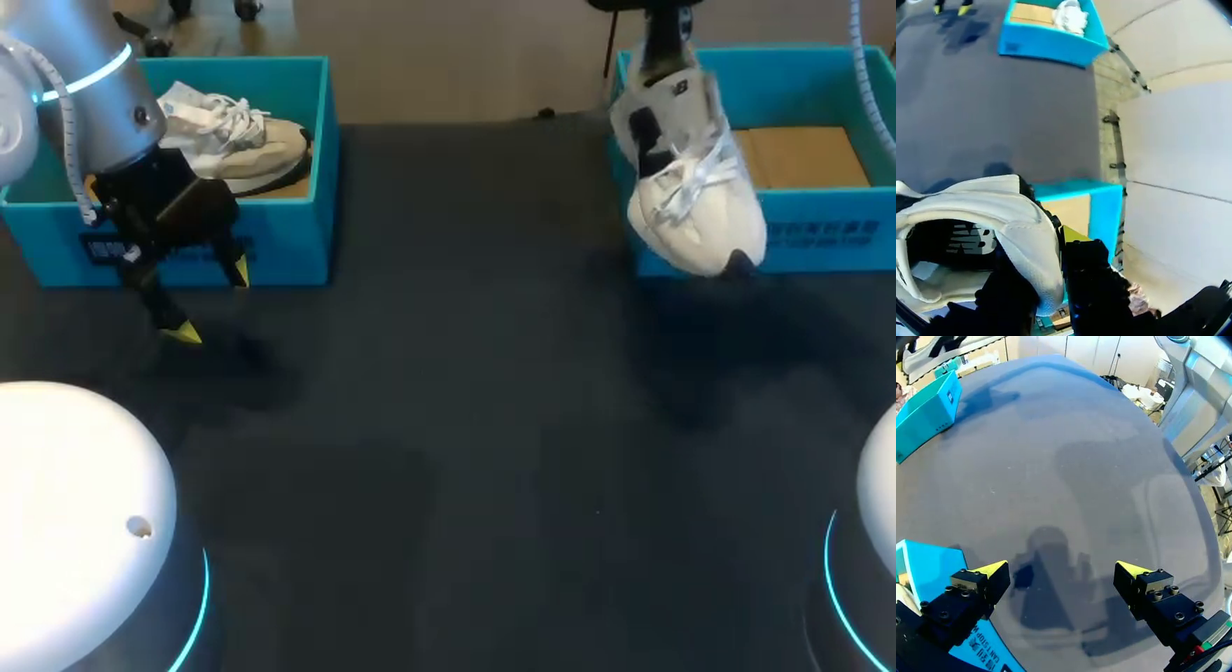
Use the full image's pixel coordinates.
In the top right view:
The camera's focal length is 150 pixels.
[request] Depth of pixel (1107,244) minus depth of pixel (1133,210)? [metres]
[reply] -1.05 m
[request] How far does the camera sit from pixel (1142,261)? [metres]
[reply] 1.33 m
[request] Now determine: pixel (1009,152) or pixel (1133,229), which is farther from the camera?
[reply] pixel (1133,229)
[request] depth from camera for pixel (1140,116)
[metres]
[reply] 1.17 m
